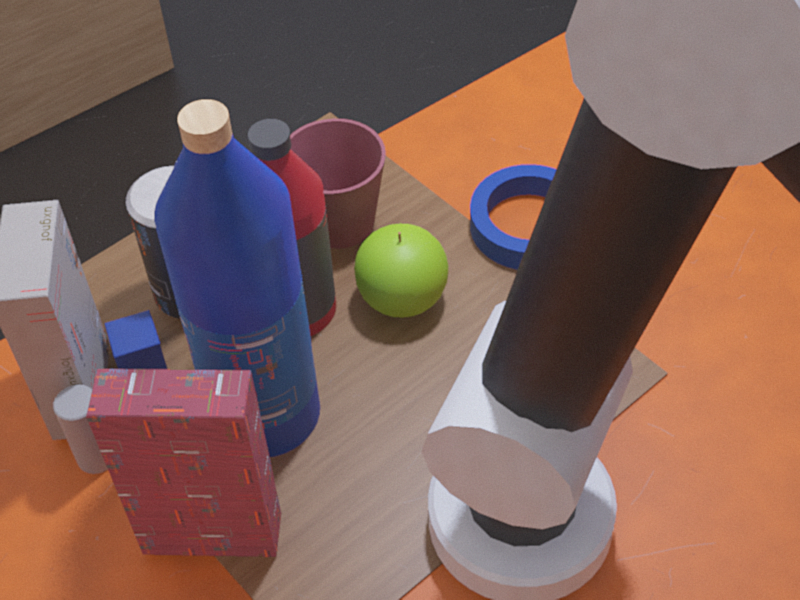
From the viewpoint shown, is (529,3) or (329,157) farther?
(529,3)

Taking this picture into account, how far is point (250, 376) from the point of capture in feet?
2.566

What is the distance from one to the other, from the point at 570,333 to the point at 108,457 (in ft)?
1.063

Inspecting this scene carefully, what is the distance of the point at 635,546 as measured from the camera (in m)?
0.899

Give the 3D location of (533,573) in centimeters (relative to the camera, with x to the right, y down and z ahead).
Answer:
(9.1, 18.6, 84.7)

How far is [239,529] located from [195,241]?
0.220 meters

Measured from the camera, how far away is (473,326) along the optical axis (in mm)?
1027

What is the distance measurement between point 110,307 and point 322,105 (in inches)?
56.89

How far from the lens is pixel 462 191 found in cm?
112.9

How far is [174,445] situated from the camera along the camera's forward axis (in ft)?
2.582

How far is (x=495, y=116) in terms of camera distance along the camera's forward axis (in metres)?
1.190

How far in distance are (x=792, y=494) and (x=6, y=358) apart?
0.631m

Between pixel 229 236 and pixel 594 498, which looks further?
pixel 594 498

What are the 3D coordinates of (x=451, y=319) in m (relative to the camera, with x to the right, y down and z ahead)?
(0.043, 0.016, 1.033)

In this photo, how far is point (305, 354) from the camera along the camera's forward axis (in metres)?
0.899

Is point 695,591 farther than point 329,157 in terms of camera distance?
No

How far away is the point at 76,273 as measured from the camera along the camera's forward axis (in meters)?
0.932
